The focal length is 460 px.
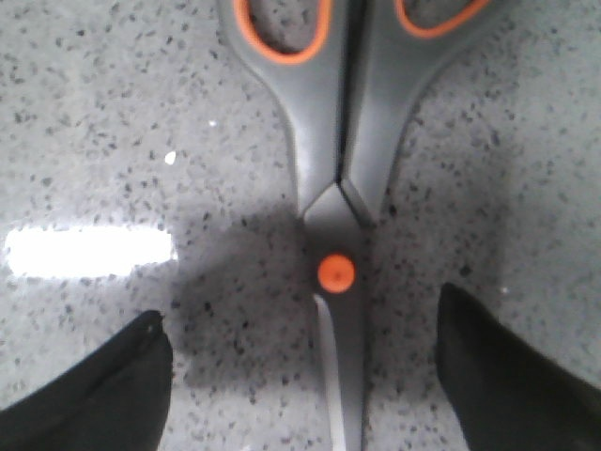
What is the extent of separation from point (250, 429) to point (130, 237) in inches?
2.66

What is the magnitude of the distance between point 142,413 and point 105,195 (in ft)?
0.20

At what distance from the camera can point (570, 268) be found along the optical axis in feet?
0.44

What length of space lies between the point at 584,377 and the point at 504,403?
7.4 cm

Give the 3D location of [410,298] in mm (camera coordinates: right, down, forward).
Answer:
(33, 24, 134)

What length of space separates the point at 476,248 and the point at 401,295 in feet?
0.08

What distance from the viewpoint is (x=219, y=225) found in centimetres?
13.0

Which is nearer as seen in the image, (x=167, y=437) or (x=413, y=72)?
(x=413, y=72)

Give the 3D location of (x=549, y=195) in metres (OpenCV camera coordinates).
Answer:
(0.070, -0.005, 0.130)

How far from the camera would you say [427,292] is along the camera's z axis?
13.4 cm

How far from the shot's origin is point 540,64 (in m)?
0.12

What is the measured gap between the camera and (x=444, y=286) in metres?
0.13

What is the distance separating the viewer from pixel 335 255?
4.91 inches

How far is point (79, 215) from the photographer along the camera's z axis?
0.424ft

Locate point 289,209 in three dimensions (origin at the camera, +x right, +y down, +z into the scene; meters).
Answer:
(-0.002, -0.001, 0.130)

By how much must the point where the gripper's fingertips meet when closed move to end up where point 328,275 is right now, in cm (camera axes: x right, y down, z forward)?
(0.5, -1.5, 0.8)

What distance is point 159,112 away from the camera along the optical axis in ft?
0.41

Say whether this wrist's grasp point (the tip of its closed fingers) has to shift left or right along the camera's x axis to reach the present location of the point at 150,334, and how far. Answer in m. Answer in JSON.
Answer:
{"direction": "left", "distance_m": 0.035}

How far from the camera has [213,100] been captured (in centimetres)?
12.5

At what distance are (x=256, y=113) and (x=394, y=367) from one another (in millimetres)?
84

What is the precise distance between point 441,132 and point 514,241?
0.123ft

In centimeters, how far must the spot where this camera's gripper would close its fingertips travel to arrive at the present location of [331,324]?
1.6

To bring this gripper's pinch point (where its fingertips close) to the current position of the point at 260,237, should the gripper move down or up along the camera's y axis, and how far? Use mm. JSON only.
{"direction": "up", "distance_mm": 25}
